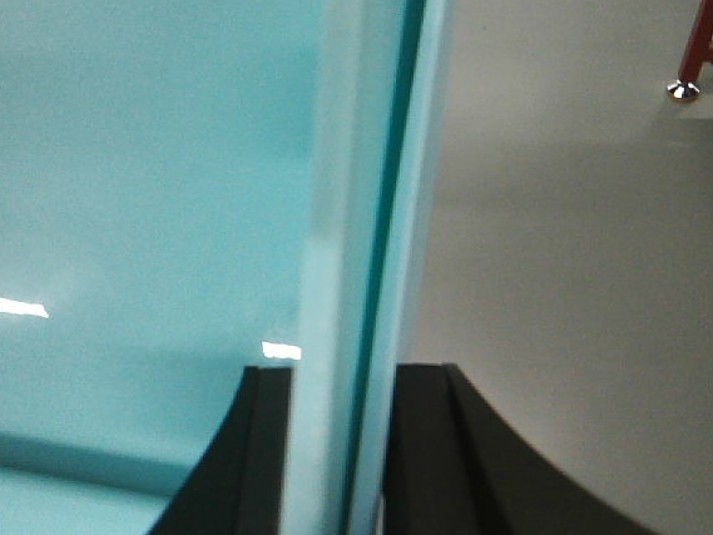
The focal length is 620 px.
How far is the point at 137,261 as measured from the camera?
0.702ft

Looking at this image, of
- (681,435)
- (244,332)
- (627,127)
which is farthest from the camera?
(627,127)

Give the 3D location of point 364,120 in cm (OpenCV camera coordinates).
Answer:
(0.1, -2.6, 10.7)

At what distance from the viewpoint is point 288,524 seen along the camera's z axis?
81mm

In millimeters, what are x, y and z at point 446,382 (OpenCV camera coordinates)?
(15, 20, 107)

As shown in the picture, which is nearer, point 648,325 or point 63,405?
point 63,405

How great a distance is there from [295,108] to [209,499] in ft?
0.516

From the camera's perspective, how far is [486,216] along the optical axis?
1269mm

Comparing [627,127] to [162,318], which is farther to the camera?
[627,127]

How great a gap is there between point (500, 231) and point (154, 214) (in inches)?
43.11

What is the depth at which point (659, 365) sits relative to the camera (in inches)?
44.08

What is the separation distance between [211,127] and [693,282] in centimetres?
119.6

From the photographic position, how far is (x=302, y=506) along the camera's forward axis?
86 mm

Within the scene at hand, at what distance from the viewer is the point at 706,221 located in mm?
1235

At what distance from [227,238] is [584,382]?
1037 millimetres

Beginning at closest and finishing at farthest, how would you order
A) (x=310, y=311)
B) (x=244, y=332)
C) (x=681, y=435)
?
(x=310, y=311), (x=244, y=332), (x=681, y=435)

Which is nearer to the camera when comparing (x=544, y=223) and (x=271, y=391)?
(x=271, y=391)

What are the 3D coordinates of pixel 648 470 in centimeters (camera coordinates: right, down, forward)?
(48.4, 33.6, 105.9)

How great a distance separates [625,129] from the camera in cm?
133.7

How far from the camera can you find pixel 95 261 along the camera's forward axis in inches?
8.53

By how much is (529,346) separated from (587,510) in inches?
44.21

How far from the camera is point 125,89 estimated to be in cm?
21.1

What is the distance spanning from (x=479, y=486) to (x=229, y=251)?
145 millimetres
